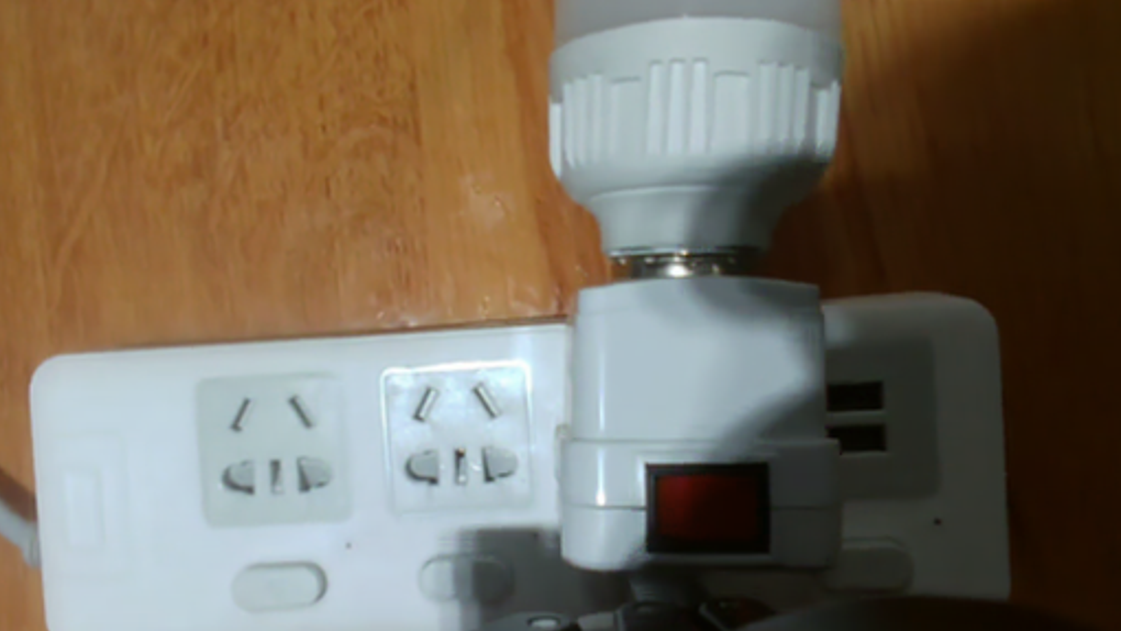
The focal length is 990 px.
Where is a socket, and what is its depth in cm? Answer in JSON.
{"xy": [269, 416], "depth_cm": 22.3}
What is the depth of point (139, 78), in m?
0.26
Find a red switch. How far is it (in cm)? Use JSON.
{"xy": [708, 500], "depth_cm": 15.2}
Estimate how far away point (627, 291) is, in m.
0.16
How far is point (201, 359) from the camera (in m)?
0.23
